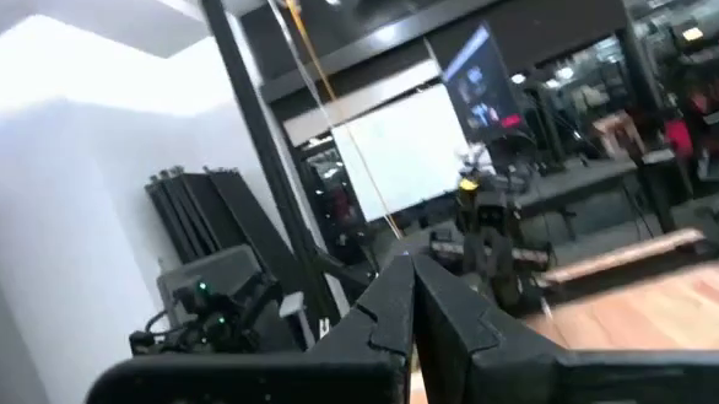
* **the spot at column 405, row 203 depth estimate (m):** 3.42
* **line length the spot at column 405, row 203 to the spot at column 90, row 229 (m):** 2.34
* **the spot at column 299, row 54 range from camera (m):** 3.71
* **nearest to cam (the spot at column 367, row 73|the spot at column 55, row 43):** spot at column 55, row 43
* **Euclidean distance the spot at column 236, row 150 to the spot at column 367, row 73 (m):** 1.43
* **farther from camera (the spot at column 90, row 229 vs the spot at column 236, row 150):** spot at column 236, row 150
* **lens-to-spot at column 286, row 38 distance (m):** 3.75
